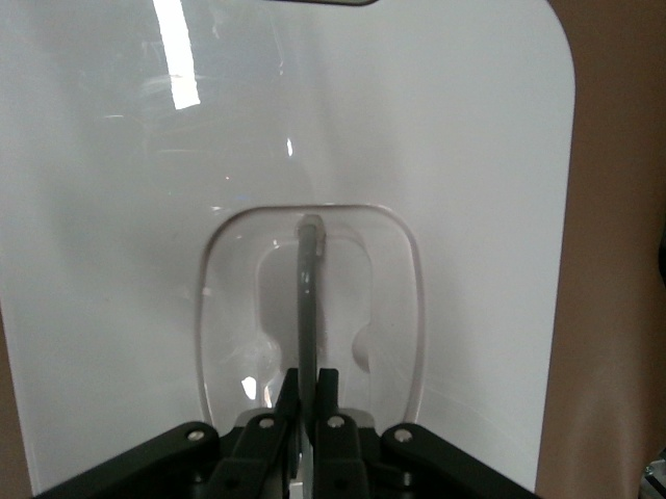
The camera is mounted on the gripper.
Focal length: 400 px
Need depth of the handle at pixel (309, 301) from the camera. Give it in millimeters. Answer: Estimated at 174 mm.
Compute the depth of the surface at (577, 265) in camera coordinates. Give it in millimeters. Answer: I'd say 409 mm.
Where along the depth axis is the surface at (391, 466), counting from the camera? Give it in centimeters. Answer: Looks like 11 cm.
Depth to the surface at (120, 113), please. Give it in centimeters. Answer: About 28 cm.
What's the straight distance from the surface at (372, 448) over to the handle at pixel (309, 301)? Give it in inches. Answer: Looks like 3 in.
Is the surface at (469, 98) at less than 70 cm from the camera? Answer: Yes.
